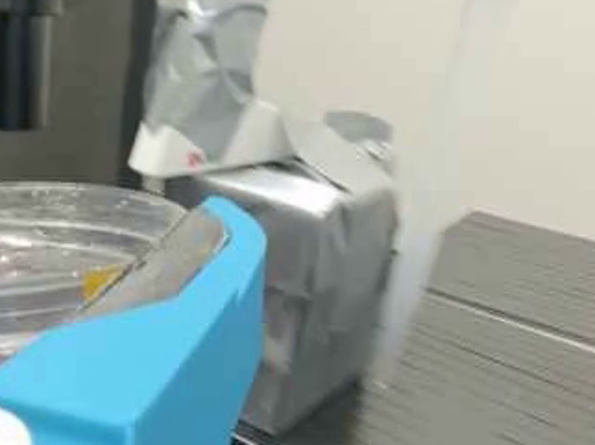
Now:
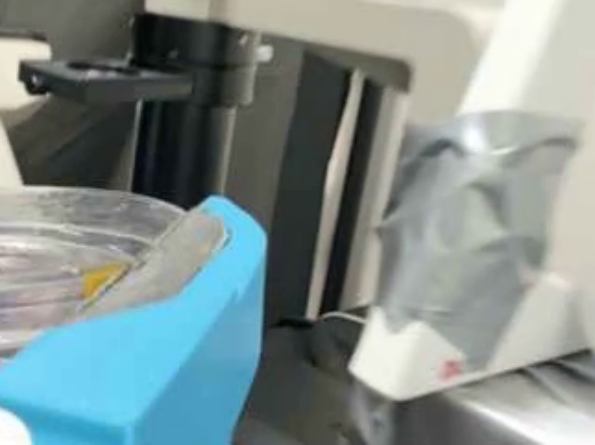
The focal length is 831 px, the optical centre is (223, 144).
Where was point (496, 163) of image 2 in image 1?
[206, 20]
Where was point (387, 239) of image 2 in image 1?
[149, 81]
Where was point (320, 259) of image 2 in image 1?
hidden
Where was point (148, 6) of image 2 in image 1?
out of view
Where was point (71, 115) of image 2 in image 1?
out of view
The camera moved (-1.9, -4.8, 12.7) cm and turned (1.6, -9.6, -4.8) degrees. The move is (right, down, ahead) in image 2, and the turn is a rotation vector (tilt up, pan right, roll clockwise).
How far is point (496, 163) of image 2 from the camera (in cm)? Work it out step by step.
Match in image 1: (206, 20)
Lens distortion: small
Corrected for the turn = (206, 20) rotated by (-1.6, 9.6, 4.8) degrees = (355, 47)
Disparity in x = 355 - 496 = -141 px
Pixels from centre = 355 - 223 = 132 px
Depth = (focal length * move right - pixels from centre * move ahead) / disparity = (831 * (-1.9) - 132 * 12.7) / (-141) = (-1578.9 - 1676.4) / (-141) = -3255.3 / (-141) = 23.1 cm
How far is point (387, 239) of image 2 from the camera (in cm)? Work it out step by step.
Match in image 1: (149, 81)
Lens distortion: small
Corrected for the turn = (149, 81) rotated by (-1.6, 9.6, 4.8) degrees = (293, 104)
Disparity in y = 104 - 239 = -135 px
Pixels from centre = 104 - 144 = -40 px
Depth = (focal length * move down - pixels from centre * move ahead) / disparity = (831 * (-4.8) - (-40) * 12.7) / (-135) = (-3988.8 - (-508)) / (-135) = -3480.8 / (-135) = 25.8 cm
